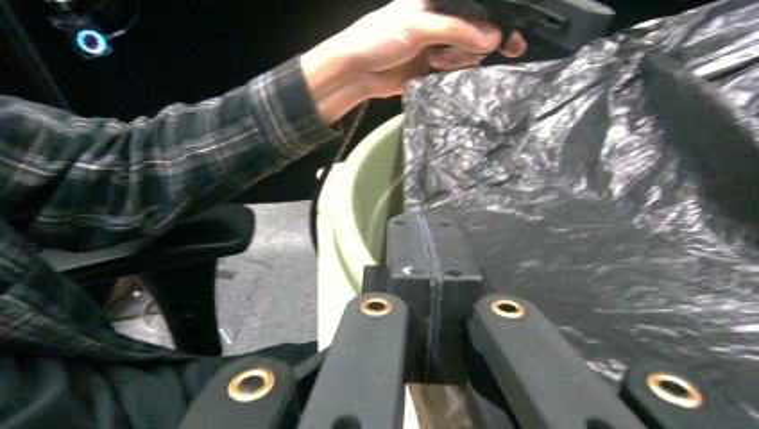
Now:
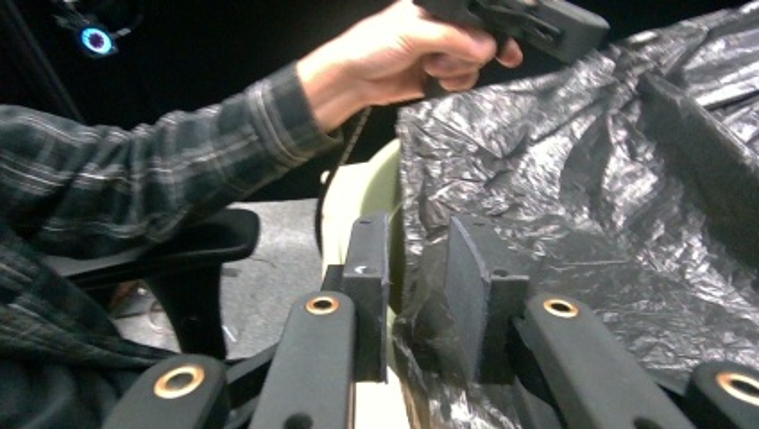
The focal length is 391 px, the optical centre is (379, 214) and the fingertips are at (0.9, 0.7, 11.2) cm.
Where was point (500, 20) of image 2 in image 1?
[506, 11]
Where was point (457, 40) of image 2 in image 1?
[462, 31]
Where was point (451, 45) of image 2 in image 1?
[457, 36]
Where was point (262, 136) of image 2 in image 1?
[263, 128]
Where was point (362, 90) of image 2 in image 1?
[365, 83]
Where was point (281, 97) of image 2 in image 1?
[283, 88]
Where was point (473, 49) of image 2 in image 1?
[478, 40]
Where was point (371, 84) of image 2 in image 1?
[374, 77]
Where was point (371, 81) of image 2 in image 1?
[374, 73]
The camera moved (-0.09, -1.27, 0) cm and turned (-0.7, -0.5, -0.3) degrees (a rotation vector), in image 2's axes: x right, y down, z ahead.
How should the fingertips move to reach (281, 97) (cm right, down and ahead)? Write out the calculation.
Same point in image 1: (283, 88)
Lens distortion: small
With the camera's turn undone = (283, 88) rotated by (0.7, 0.5, 0.3) degrees = (287, 82)
Disparity in y = 82 − 97 = -15 px
Pixels from centre = 82 − 214 = -132 px
Depth = (focal length × move down − pixels from centre × move ahead) ÷ disparity = (391 × (-1.27) − (-132) × 0) ÷ (-15) = (-496.57 − 0) ÷ (-15) = -496.57 ÷ (-15) = 33.1 cm
Right of the camera = (x − centre x) × depth ÷ focal length = (281 − 379) × 33.1 ÷ 391 = -8.3 cm
Down from the camera = (y − centre y) × depth ÷ focal length = (97 − 214) × 33.1 ÷ 391 = -9.9 cm
Offset = (right, down, depth) − fingertips = (-8.3, -9.9, 33.1) − (0.9, 0.7, 11.2) = (-9.2, -10.6, 21.9) cm
Is that point where the fingertips would close? no
